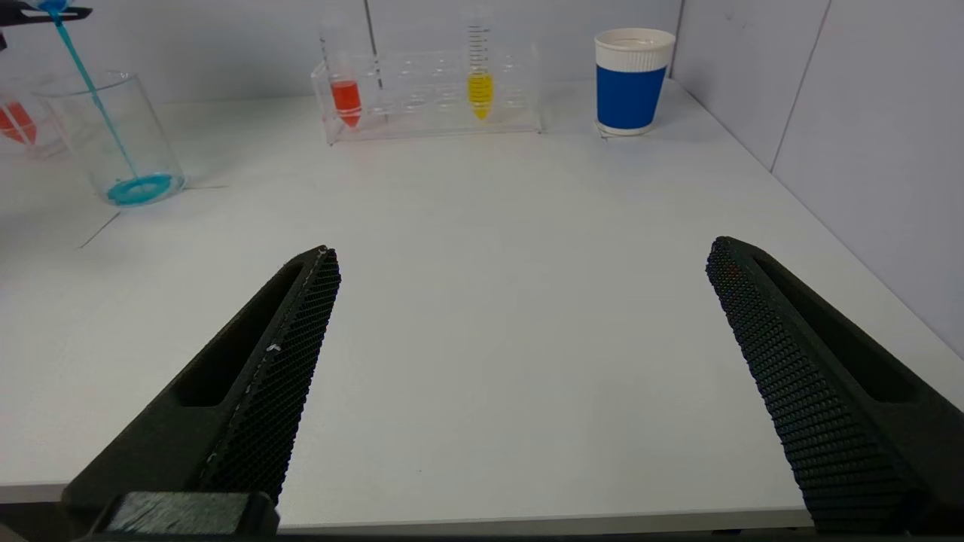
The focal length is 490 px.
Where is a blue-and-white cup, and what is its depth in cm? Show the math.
Location: (634, 50)
Edges: (596, 81), (662, 81)
Size in pixels = 662 − 596 = 66 px
True size ≈ 6.3 cm
Depth = focal length × true size / size in pixels = 490 × 6.3 / 66 = 46.8 cm
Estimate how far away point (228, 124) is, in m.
0.608
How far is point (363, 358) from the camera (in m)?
0.292
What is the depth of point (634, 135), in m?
0.520
